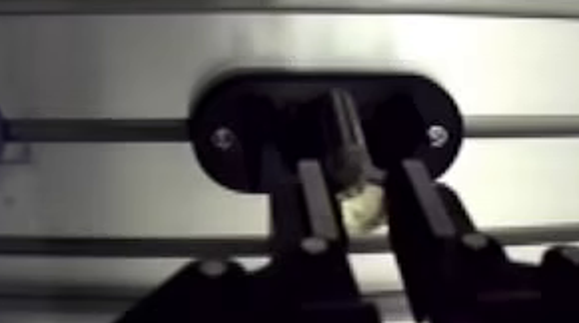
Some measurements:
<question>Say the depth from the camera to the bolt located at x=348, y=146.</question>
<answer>about 19.0cm</answer>
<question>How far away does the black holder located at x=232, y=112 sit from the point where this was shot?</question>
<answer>about 27.8cm</answer>
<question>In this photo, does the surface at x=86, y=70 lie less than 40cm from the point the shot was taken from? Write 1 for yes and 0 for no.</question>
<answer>1</answer>
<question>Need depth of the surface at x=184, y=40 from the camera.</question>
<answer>about 27.8cm</answer>
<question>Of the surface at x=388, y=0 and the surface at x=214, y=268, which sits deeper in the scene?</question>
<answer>the surface at x=388, y=0</answer>
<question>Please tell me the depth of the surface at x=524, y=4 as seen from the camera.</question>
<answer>about 29.5cm</answer>
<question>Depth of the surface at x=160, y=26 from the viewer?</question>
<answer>about 27.5cm</answer>
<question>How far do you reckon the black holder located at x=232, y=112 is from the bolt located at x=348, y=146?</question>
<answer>about 9.6cm</answer>
